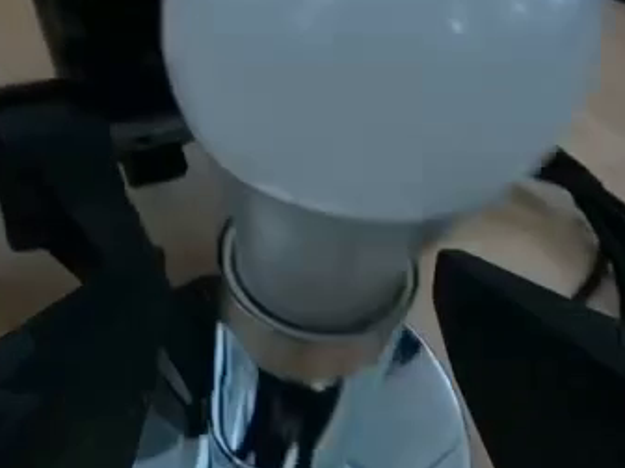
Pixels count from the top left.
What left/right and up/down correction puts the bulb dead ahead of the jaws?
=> For the TCP to aim directly at the bulb, the required in-plane correction is 0.004 m to the right and 0.048 m up.
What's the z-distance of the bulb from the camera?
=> The camera sees the bulb at a depth of 0.063 m.
